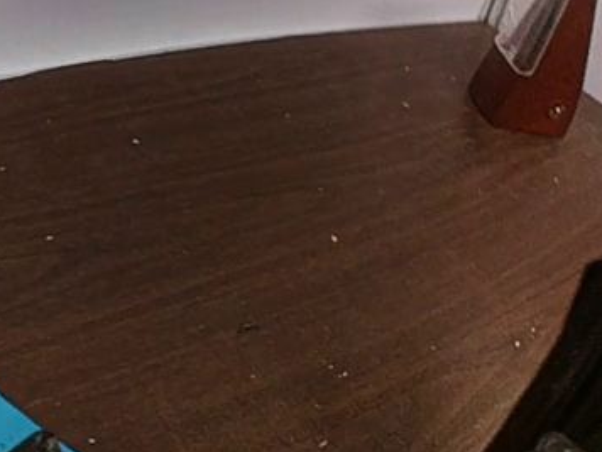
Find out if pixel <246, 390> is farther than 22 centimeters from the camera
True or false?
True
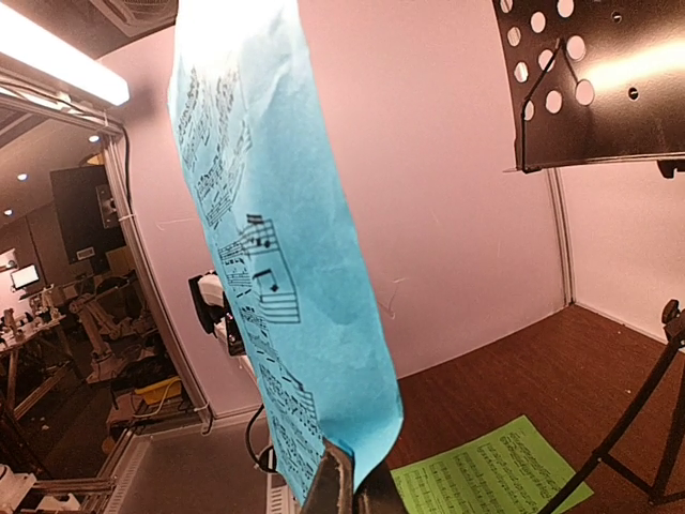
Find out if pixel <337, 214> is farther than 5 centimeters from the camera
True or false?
True
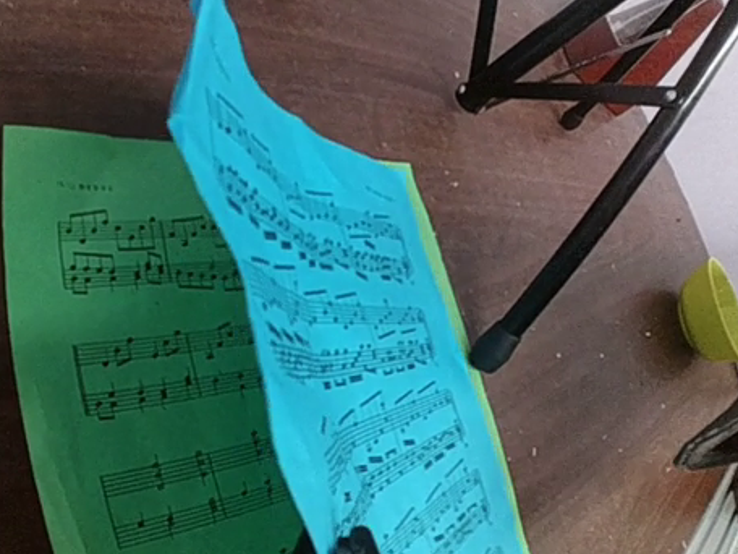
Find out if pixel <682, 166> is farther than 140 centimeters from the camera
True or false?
False
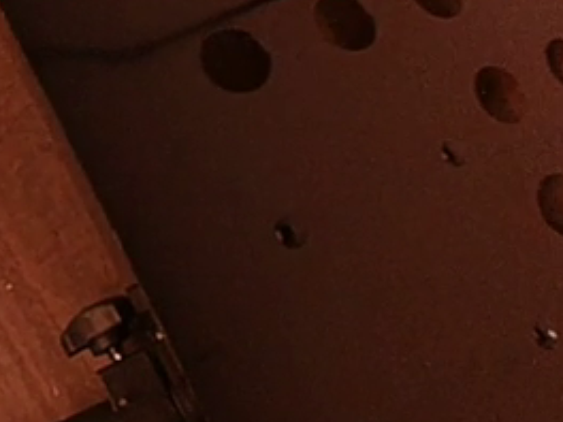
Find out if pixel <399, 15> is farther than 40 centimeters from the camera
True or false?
False
